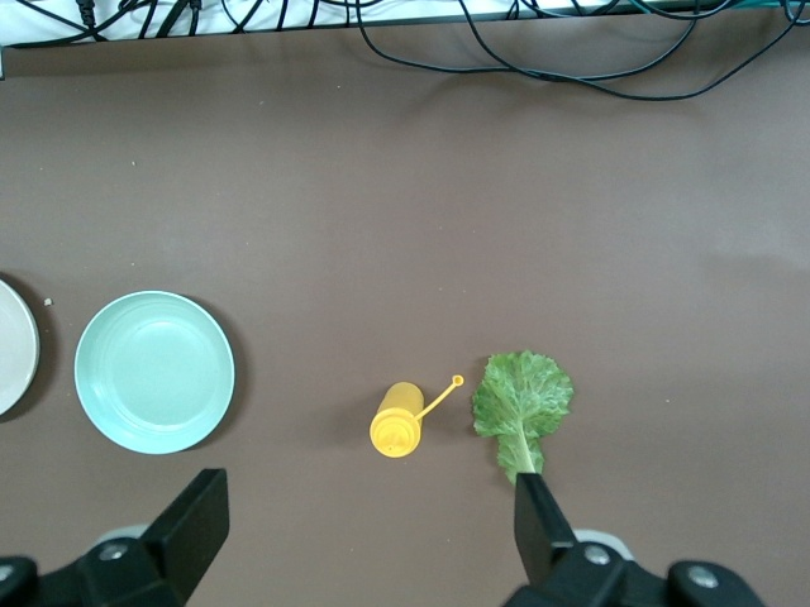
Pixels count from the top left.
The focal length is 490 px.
(1) gap between jaw tips and the yellow squeeze bottle?
A: 0.290 m B: 0.171 m
Solution: A
(2) How far is the lettuce leaf displaced sideways from the gripper fingers?
A: left by 0.148 m B: right by 0.148 m
Solution: B
(3) Determine the axial distance between the fingertips and the lettuce leaf.
A: 0.400 m B: 0.665 m C: 0.241 m
Solution: A
